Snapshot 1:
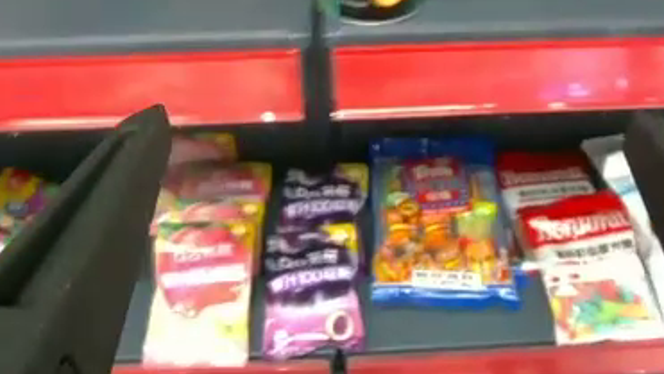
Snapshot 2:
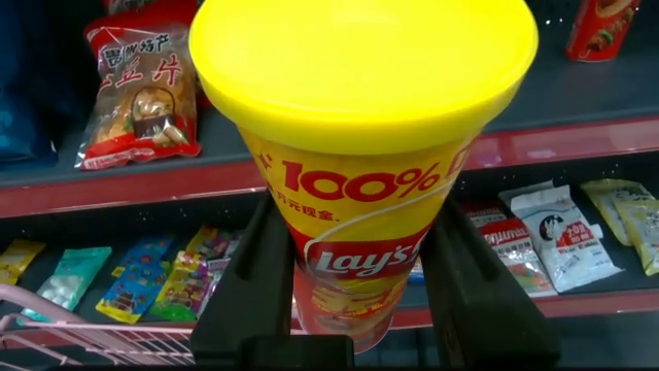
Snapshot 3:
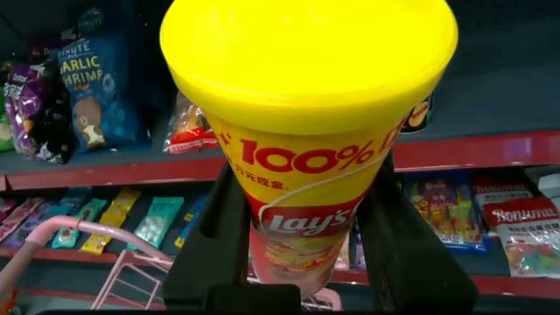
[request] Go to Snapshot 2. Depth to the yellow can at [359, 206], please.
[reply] 6.6 centimetres
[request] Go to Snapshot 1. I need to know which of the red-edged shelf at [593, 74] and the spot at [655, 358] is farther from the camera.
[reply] the spot at [655, 358]
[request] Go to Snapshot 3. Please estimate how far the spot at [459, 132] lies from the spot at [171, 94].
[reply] 61.8 centimetres
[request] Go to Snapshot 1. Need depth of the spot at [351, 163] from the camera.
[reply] 75.7 centimetres
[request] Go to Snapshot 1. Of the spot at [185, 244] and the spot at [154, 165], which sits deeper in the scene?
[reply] the spot at [185, 244]
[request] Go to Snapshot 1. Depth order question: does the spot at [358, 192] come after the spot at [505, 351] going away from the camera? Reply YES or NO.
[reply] YES
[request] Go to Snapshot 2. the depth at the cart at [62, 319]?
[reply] 52.4 centimetres
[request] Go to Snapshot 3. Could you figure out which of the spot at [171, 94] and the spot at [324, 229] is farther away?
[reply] the spot at [171, 94]
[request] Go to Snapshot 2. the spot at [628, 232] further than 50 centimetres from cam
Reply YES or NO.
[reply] YES
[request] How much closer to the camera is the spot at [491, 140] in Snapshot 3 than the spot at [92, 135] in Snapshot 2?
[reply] 12.2 centimetres
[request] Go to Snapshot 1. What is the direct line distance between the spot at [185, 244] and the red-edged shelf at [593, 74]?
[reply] 50.0 centimetres
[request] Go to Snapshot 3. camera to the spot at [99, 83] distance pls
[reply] 60.4 centimetres
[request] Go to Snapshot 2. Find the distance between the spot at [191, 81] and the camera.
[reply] 49.0 centimetres
